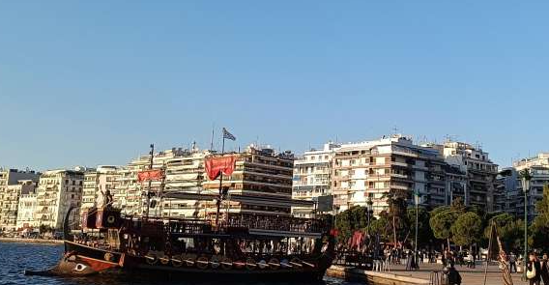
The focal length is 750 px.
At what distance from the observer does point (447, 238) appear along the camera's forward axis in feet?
251

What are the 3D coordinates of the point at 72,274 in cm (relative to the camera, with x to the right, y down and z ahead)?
(-1305, 860, 5191)

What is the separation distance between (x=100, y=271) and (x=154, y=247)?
3.67m

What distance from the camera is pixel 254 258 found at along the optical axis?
177 feet

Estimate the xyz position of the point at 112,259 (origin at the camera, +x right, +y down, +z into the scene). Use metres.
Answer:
(-10.25, 7.44, 50.47)

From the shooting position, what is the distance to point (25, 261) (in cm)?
8168

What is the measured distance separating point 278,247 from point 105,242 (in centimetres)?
2165

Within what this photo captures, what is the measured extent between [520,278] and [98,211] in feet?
96.6

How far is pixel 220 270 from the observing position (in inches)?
2003

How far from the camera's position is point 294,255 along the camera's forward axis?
5430cm

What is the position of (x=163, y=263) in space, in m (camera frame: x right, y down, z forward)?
(-6.93, 7.65, 49.77)

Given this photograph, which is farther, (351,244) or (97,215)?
(351,244)

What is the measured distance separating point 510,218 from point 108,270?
41396mm

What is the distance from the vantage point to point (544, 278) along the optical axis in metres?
20.1

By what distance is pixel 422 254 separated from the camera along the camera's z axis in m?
72.6

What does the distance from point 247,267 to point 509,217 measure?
34.4 meters

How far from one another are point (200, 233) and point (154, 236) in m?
3.30

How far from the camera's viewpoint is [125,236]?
52653 mm

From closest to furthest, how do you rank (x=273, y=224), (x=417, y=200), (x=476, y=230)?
(x=417, y=200) → (x=273, y=224) → (x=476, y=230)

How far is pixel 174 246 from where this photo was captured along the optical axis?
5327 cm

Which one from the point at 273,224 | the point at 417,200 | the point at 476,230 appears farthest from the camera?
the point at 476,230

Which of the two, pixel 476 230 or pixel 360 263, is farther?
pixel 476 230
